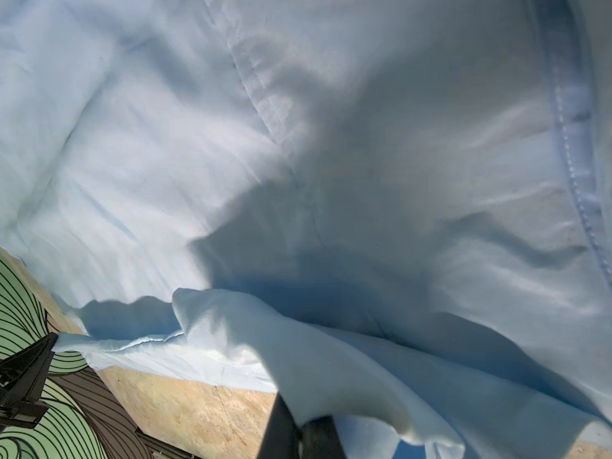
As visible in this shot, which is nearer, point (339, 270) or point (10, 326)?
point (339, 270)

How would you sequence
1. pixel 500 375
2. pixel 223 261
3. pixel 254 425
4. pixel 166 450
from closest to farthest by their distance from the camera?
1. pixel 500 375
2. pixel 223 261
3. pixel 254 425
4. pixel 166 450

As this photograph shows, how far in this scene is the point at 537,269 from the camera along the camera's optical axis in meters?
0.122

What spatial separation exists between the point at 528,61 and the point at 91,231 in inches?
14.33

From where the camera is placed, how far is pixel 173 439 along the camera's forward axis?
0.562 m

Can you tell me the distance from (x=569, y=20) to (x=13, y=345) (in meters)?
0.880

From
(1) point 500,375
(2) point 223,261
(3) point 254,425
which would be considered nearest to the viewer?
(1) point 500,375

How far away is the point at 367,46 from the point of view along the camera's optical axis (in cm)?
11.0

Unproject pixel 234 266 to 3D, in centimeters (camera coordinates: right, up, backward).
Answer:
(-5.2, -2.5, -20.3)

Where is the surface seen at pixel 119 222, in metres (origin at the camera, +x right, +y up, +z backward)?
(-0.173, 0.006, -0.252)

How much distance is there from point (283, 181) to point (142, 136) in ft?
0.364

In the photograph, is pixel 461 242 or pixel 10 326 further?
pixel 10 326

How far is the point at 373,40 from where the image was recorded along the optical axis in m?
0.108

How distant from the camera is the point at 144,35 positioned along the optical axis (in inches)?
5.95

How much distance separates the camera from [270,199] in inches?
6.51

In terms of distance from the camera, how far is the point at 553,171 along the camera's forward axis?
0.104 meters

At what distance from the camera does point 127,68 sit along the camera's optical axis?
0.167 meters

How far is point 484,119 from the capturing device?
0.105m

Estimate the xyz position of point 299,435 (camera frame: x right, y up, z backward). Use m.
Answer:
(-0.002, -0.049, -0.072)

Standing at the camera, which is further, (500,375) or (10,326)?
(10,326)

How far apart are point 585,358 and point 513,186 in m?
0.086

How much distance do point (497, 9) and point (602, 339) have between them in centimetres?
13.2
